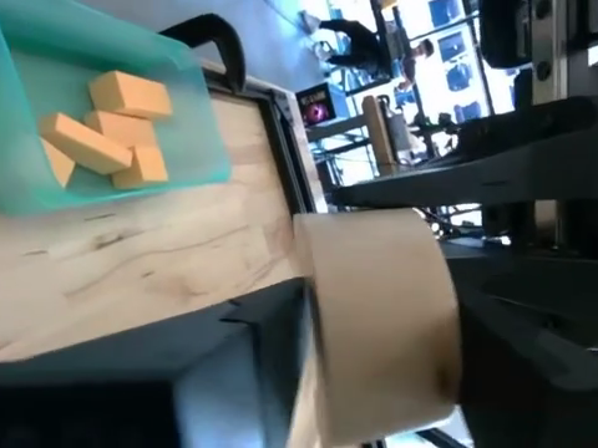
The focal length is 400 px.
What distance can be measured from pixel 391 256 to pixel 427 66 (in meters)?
4.339

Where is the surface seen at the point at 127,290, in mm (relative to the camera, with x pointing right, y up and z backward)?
(-136, -53, -335)

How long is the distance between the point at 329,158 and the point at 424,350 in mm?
3136

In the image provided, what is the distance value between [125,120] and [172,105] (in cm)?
5.1

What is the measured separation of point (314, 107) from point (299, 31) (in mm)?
1623

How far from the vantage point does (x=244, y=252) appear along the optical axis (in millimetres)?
509

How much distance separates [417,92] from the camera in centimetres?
397.1

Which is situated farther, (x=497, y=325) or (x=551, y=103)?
(x=551, y=103)

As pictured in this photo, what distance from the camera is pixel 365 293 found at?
8.7 centimetres

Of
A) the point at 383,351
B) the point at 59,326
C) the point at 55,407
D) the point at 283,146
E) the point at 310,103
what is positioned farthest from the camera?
the point at 310,103

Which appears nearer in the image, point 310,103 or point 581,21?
point 581,21

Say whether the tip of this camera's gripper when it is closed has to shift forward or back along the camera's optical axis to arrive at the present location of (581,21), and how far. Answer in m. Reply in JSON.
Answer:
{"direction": "forward", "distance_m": 0.018}

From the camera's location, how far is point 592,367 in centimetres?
5.6

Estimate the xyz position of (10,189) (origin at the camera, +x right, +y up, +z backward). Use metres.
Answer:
(-0.157, 0.019, -0.235)

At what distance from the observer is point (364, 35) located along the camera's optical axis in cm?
396.2

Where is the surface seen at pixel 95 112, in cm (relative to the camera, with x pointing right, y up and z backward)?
(-15.6, 8.6, -32.7)

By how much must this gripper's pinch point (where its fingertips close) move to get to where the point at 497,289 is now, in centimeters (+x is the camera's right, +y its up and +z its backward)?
(4.0, 0.0, -1.0)

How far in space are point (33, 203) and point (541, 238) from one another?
0.248m

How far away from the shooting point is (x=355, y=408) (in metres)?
0.086

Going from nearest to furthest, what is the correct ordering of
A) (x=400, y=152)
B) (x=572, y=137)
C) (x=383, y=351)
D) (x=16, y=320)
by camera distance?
(x=383, y=351)
(x=572, y=137)
(x=16, y=320)
(x=400, y=152)

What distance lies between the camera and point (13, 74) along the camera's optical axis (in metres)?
0.220

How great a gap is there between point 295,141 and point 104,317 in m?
0.476

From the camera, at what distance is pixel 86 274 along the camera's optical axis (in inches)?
12.02

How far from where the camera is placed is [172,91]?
383 mm

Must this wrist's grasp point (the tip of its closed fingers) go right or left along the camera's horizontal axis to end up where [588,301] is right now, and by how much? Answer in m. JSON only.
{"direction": "right", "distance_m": 0.065}

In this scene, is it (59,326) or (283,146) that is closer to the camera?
(59,326)

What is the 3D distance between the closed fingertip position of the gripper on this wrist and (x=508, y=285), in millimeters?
44
